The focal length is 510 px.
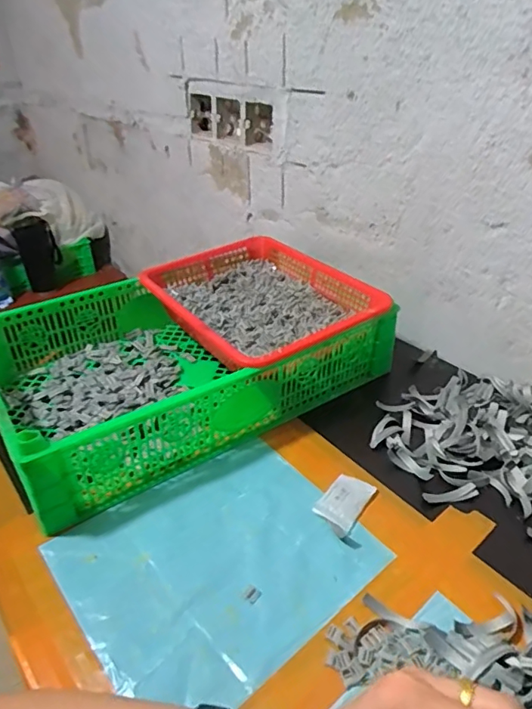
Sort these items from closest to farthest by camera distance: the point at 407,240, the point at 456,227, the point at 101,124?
the point at 456,227 → the point at 407,240 → the point at 101,124

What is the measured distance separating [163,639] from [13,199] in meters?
1.28

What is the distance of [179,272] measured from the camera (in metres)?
0.76

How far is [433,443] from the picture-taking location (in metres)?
0.57

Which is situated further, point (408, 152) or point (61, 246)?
point (61, 246)

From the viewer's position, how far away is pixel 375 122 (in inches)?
26.78

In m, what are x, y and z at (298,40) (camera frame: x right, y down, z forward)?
(0.046, -0.455, 0.733)

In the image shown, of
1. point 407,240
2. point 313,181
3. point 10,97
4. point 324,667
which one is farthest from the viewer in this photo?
point 10,97

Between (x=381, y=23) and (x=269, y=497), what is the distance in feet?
1.90

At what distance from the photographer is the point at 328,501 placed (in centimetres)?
49.5

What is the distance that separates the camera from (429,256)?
2.266 feet

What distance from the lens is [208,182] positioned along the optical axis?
3.448ft

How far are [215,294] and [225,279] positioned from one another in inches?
1.35

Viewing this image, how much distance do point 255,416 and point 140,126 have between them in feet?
2.87

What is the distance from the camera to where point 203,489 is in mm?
520

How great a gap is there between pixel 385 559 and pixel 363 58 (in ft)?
1.98

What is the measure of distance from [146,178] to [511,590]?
46.22 inches

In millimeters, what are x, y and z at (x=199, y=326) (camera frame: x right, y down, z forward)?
(-74, -32, 571)

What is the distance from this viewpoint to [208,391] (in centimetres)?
51.0

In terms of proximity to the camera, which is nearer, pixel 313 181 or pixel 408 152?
pixel 408 152

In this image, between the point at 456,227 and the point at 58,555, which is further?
the point at 456,227

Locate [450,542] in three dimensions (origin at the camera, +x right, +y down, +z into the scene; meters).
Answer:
(0.170, 0.173, 0.466)

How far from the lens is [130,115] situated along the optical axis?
3.991ft
